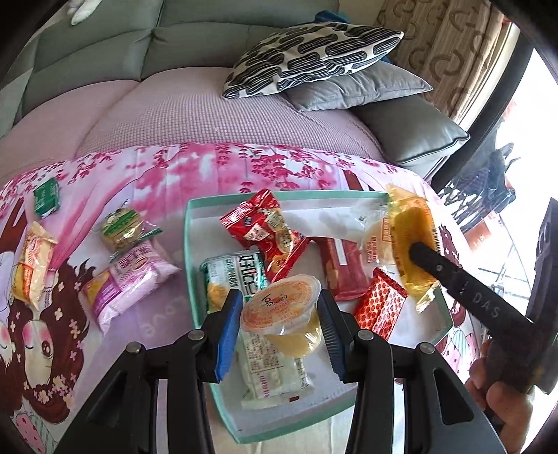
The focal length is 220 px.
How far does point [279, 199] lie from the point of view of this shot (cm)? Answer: 25 cm
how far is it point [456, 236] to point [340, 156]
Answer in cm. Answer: 32 cm
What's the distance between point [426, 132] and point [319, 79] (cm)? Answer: 31 cm
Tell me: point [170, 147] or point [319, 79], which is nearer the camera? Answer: point [170, 147]
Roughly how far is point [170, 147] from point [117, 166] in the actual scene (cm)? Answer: 9 cm
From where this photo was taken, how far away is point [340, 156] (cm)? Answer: 38 cm
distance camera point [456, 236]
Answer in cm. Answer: 36 cm
